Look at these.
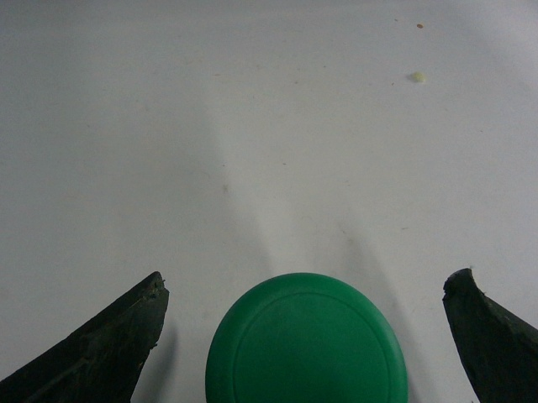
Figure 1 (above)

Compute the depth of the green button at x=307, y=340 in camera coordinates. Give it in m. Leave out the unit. 0.069
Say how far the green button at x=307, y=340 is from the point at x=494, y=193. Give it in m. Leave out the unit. 0.160
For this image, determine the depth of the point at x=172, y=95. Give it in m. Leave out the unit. 0.196
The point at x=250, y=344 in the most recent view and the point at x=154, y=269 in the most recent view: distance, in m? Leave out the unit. 0.090
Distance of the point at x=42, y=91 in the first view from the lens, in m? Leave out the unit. 0.190
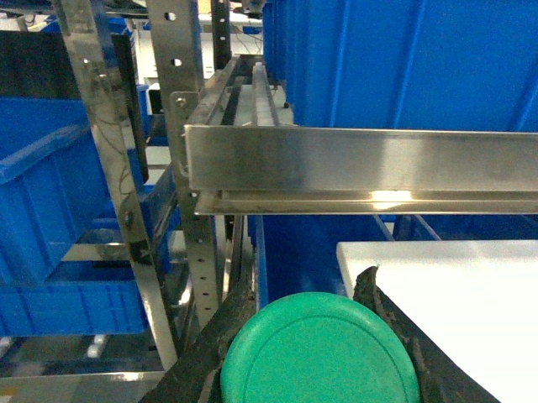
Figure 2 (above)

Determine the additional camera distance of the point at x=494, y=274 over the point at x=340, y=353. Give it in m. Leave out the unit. 0.376
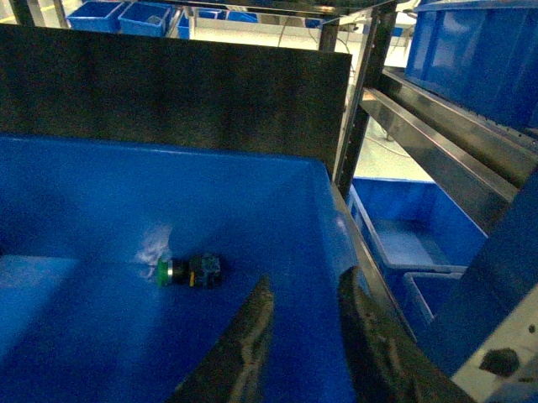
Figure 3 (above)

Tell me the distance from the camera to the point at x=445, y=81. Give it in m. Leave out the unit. 0.661
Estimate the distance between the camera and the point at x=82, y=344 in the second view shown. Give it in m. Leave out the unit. 0.880
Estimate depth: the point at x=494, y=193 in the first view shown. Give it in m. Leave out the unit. 0.179
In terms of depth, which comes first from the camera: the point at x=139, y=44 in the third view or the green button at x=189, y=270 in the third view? point at x=139, y=44 in the third view
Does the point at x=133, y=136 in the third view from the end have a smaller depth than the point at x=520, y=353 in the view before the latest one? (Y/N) Y
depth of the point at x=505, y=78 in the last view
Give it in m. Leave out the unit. 0.501
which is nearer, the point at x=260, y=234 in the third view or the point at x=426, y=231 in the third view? point at x=260, y=234 in the third view
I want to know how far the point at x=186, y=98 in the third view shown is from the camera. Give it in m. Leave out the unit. 0.358
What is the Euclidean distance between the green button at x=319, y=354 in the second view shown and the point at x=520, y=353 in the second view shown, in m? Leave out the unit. 0.403
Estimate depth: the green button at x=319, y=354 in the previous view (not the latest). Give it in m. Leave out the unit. 0.067
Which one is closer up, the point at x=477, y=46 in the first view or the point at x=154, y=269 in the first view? point at x=154, y=269 in the first view
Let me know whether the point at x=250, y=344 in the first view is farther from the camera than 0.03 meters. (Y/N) Y
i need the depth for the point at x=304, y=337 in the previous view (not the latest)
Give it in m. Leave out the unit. 0.069
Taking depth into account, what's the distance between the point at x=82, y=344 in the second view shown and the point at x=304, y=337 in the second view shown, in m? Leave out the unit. 1.013
